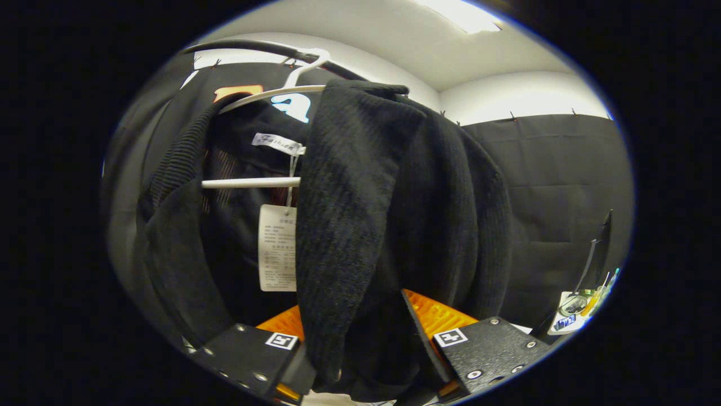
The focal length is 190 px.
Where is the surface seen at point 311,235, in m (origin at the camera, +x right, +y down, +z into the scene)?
(-0.023, 0.015, 0.079)

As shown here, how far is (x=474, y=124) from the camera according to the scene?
1.141 m

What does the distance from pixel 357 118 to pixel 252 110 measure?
0.156 m

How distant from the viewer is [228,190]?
0.154 m

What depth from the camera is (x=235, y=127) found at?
150 mm

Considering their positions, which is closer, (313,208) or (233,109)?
(313,208)

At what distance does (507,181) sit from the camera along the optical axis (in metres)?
0.909

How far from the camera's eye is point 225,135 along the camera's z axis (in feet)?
0.478

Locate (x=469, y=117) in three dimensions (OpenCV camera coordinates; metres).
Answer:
(1.264, -1.200, 1.582)

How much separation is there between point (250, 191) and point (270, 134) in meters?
0.074

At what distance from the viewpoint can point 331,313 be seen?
7.2 centimetres

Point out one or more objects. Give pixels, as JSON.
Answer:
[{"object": "paper tag", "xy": [277, 248]}, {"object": "garment", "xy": [395, 215]}]

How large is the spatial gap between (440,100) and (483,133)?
4.788 feet

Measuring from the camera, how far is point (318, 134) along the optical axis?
85 mm

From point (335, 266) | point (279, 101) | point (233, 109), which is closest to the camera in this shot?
point (335, 266)

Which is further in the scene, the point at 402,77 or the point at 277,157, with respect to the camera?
the point at 402,77

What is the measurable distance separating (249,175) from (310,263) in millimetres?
144

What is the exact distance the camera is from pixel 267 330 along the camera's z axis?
0.206 feet
